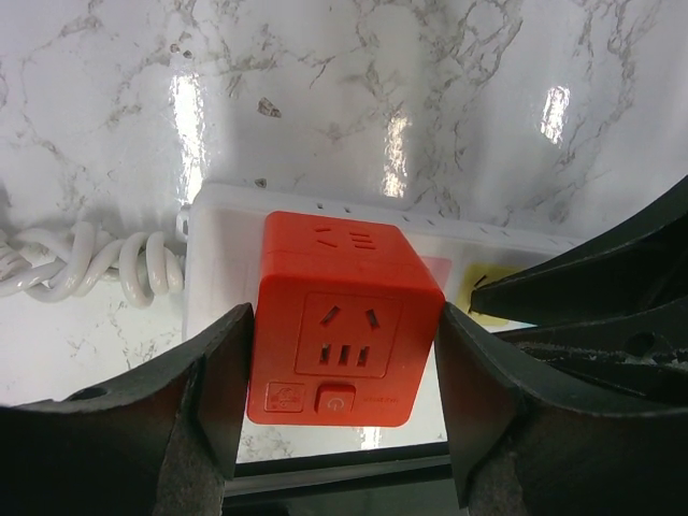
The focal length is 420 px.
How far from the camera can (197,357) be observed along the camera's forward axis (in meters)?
0.094

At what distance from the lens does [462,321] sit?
122 millimetres

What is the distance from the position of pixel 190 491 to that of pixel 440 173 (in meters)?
0.175

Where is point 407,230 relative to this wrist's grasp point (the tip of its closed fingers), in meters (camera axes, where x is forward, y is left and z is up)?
(0.040, -0.028, 0.032)

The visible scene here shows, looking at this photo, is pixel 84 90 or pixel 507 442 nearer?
pixel 507 442

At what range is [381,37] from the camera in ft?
0.598

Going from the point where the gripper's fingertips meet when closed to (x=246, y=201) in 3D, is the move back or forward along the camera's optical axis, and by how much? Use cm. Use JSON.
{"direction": "forward", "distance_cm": 2.7}

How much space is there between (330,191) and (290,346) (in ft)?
0.317

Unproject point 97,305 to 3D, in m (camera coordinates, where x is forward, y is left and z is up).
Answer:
(0.209, 0.127, -0.023)

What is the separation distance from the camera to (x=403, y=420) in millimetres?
153

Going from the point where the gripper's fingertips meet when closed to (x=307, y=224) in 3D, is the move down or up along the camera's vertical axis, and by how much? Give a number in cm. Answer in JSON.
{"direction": "up", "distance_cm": 3.2}

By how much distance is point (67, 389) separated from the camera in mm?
226

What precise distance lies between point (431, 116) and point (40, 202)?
18.2cm

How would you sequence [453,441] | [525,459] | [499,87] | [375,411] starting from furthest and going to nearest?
[499,87], [375,411], [453,441], [525,459]

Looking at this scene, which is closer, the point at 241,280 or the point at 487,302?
the point at 241,280

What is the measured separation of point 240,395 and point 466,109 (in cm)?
16.3

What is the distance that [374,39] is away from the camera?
0.598 feet

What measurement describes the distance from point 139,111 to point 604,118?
225 millimetres

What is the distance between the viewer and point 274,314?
4.99 inches

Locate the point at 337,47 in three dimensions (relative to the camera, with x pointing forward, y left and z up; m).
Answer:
(0.181, 0.006, 0.092)

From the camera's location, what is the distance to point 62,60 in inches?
6.51

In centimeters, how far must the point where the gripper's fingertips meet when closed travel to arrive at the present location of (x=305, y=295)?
2.8

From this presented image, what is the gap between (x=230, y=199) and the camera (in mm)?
175

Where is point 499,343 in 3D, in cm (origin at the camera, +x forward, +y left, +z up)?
(10.4, -3.7, -2.1)

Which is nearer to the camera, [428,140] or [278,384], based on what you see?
[278,384]

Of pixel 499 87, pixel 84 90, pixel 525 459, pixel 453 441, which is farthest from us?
pixel 499 87

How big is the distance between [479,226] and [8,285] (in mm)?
227
